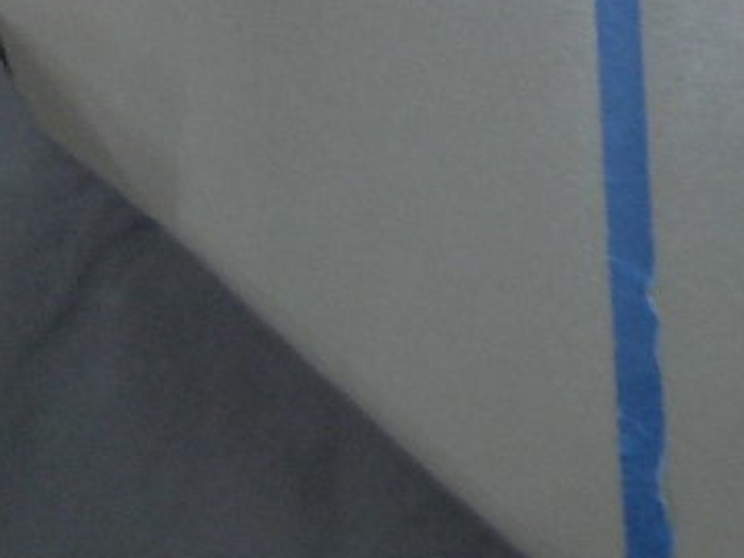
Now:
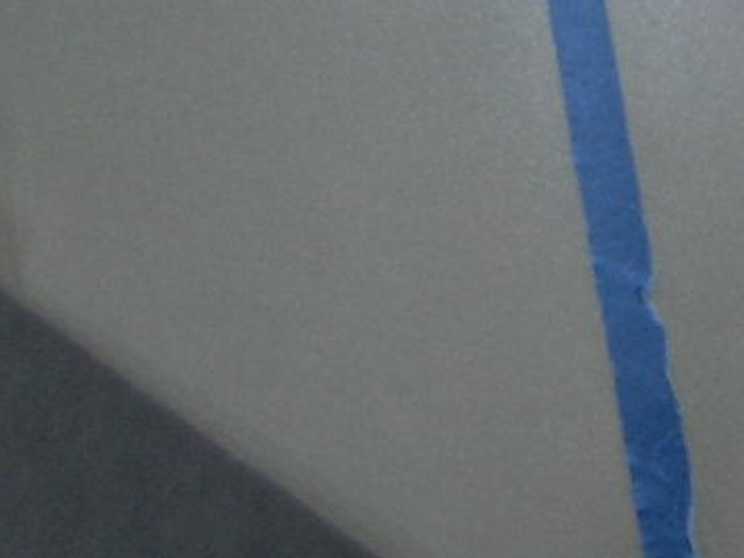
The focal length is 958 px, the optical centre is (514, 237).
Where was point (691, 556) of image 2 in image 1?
[657, 496]
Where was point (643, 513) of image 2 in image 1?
[625, 458]
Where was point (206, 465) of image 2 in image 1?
[297, 377]
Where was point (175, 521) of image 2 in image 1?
[270, 416]
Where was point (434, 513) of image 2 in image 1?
[464, 436]
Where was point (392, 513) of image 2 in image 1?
[432, 431]
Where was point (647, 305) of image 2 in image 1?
[647, 299]
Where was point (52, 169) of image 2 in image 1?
[209, 139]
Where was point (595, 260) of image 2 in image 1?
[612, 258]
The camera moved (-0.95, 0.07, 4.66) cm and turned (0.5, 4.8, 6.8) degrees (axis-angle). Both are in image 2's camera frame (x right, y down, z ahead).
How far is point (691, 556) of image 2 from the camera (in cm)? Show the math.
Match in image 1: (657, 496)
Lens distortion: small
With the camera's turn undone = (657, 496) rotated by (-0.5, -4.8, -6.8) degrees = (606, 488)
Parallax in x = 606 − 691 = -85 px
Pixels from centre = 606 − 514 = 92 px
Depth = (focal length × move right − pixels from centre × move ahead) ÷ parallax = (958 × (-0.95) − 92 × 4.66) ÷ (-85) = (-910.1 − 428.72) ÷ (-85) = -1338.82 ÷ (-85) = 15.8 cm
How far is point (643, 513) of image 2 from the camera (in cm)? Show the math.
Match in image 1: (625, 458)
Lens distortion: small
With the camera's turn undone = (625, 458) rotated by (-0.5, -4.8, -6.8) degrees = (570, 455)
Parallax in x = 570 − 643 = -73 px
Pixels from centre = 570 − 514 = 56 px
Depth = (focal length × move right − pixels from centre × move ahead) ÷ parallax = (958 × (-0.95) − 56 × 4.66) ÷ (-73) = (-910.1 − 260.96) ÷ (-73) = -1171.06 ÷ (-73) = 16.0 cm
